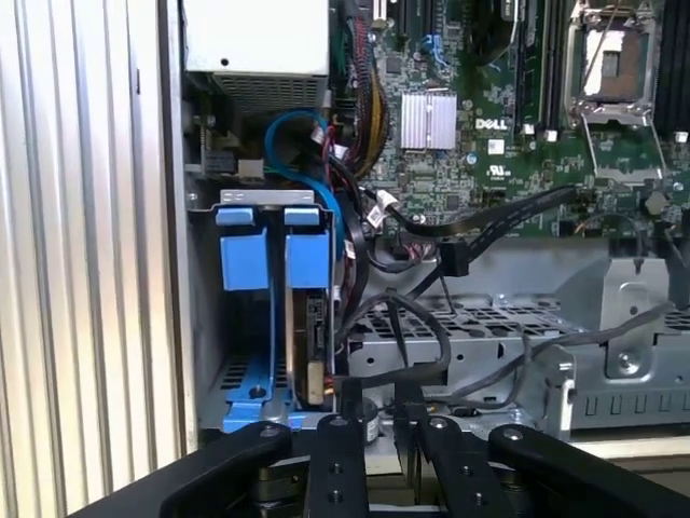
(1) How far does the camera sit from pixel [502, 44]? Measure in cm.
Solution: 27.2 centimetres.
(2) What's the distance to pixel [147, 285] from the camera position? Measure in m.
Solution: 0.353 metres.
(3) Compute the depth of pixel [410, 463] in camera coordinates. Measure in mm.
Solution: 115 millimetres.
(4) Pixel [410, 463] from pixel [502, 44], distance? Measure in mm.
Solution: 264 millimetres.
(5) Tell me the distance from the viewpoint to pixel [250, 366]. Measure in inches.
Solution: 11.6 inches.
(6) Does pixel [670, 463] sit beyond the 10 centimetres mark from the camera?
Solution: Yes.
